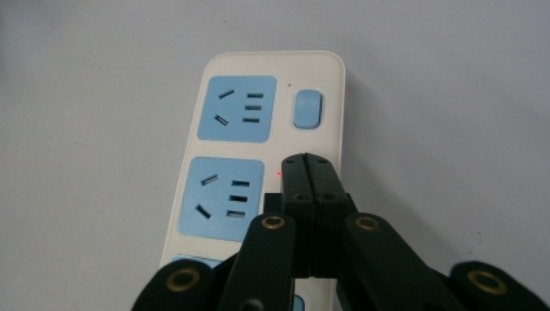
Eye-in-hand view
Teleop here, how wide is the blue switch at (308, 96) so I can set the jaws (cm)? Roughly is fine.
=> 1 centimeter.
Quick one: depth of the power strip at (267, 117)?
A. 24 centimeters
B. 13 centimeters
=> B
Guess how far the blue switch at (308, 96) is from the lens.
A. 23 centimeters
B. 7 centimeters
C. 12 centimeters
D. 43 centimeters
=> C
